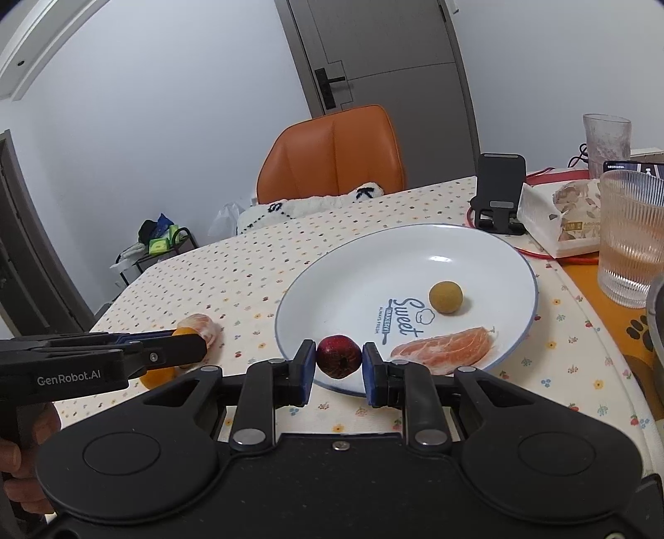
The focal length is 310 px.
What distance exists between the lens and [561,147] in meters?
0.772

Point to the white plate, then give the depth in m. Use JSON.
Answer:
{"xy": [332, 273], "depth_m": 0.302}

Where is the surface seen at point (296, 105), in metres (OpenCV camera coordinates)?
(-0.241, -0.912, 1.495)

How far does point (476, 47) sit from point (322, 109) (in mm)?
873

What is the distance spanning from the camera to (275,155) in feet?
2.849

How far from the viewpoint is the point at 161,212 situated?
1.812 meters

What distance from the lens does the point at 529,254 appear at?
269 millimetres

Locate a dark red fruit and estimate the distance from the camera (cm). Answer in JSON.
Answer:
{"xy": [338, 356], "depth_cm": 12.8}

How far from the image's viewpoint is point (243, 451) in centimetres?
5.2

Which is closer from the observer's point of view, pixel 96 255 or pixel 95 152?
pixel 95 152

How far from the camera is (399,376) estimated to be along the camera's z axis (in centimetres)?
9.8

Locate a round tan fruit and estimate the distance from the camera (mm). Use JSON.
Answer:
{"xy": [445, 297], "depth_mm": 235}

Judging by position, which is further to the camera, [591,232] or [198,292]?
[198,292]

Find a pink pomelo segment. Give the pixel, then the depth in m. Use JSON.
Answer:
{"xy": [444, 349], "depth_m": 0.180}

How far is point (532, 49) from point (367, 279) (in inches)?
41.24

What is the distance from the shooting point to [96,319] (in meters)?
2.153

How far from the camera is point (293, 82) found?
142.5cm

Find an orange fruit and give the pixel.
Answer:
[184,331]

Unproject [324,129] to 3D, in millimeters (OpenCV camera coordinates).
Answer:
(-47, -410, 815)

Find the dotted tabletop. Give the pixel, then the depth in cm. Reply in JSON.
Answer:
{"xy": [233, 270], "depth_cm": 44.8}

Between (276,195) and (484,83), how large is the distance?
45.20 inches

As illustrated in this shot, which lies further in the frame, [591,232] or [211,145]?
[211,145]

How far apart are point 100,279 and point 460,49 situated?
3.141 m
